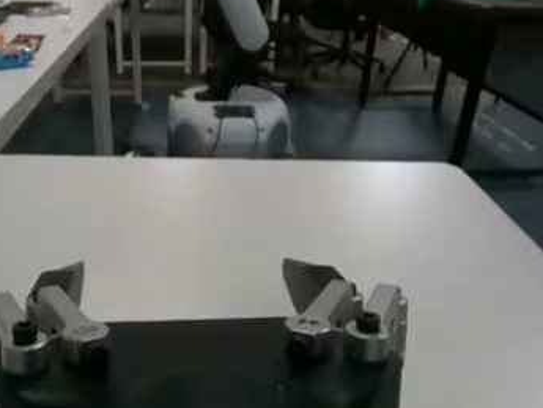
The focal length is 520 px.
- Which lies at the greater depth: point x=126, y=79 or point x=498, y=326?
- point x=126, y=79
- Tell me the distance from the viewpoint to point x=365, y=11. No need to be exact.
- 3.0 m
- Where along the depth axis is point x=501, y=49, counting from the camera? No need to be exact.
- 2.3 m
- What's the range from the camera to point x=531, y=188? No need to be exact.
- 2.4 m
